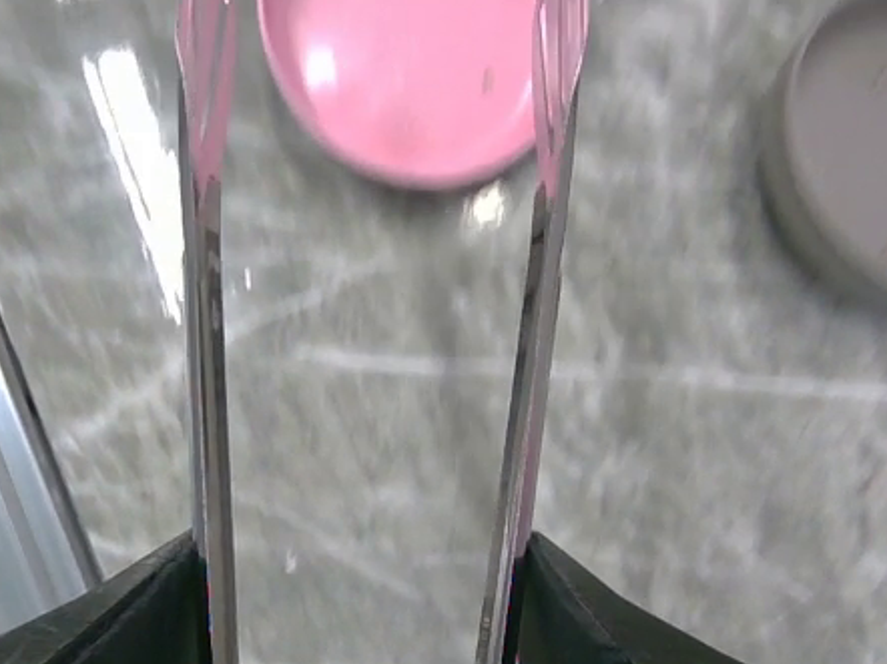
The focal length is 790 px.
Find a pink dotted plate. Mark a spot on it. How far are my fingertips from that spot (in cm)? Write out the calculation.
Where the fingertips would meet: at (361, 547), depth ≈ 14.9 cm
Pink dotted plate: at (400, 67), depth ≈ 28.2 cm
Ahead = object depth - fingertip depth = 28.2 - 14.9 = 13.3 cm
Right of the fingertips ≈ 0.9 cm
Down from the fingertips ≈ -15.5 cm
Total distance = sqrt(ahead^2 + right^2 + down^2) = sqrt(13.3^2 + 0.9^2 + (-15.5)^2) = 20.4 cm
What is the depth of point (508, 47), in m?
0.285
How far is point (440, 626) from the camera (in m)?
0.317
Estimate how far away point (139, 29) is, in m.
0.291
